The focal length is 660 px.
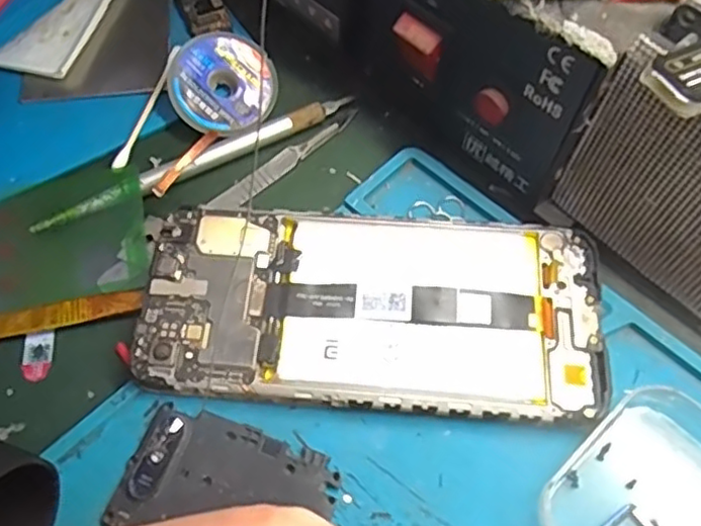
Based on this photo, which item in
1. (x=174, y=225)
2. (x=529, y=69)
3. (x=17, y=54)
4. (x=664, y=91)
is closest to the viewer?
(x=664, y=91)

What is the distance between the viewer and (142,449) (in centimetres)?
21.7

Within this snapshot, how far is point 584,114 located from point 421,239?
0.228ft

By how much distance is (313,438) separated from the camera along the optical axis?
0.223 meters

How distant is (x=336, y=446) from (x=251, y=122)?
14.2 centimetres

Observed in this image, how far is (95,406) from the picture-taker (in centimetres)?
22.8

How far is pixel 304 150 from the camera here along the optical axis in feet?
0.928

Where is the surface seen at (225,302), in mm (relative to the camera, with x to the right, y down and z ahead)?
(-45, 14, 236)

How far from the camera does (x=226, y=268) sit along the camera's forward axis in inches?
9.56

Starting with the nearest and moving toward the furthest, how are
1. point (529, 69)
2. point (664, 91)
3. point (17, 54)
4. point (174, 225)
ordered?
point (664, 91)
point (529, 69)
point (174, 225)
point (17, 54)

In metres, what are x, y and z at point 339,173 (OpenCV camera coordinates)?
(-0.005, -0.038, 0.278)

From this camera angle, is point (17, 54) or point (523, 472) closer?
point (523, 472)

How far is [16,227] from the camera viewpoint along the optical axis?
260mm

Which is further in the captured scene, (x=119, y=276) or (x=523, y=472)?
(x=119, y=276)

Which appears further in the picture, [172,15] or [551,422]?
[172,15]

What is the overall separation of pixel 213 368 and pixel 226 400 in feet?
0.038

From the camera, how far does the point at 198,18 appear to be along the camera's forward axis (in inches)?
12.29

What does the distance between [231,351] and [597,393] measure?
12.4cm

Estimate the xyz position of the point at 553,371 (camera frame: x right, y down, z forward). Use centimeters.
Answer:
(6.8, 3.6, 22.6)

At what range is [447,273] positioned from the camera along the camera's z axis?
0.238 meters

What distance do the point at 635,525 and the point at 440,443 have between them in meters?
0.063

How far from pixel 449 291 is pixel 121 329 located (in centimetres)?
12.0

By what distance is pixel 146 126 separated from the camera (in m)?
0.284
